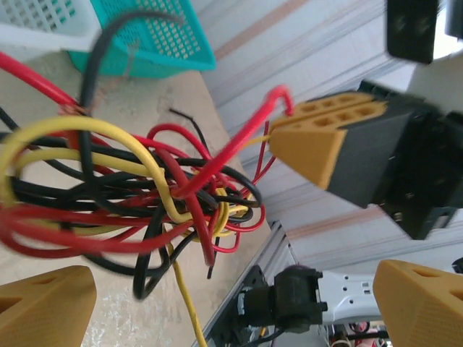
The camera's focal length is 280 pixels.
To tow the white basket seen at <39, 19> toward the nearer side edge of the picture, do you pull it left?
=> yes
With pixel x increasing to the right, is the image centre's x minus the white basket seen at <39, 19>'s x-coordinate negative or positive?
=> positive
